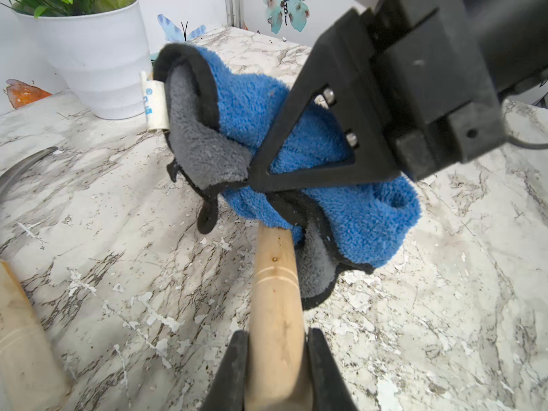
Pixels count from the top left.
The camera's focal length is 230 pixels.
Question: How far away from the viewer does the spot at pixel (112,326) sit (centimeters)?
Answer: About 16.8cm

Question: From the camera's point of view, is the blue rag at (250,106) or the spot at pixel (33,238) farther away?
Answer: The spot at pixel (33,238)

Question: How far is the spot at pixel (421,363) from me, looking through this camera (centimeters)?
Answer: About 16.4cm

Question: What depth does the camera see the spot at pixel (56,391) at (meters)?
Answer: About 0.131m

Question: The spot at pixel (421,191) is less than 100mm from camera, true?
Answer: No

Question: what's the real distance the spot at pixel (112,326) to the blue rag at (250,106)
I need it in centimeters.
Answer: About 17.8cm

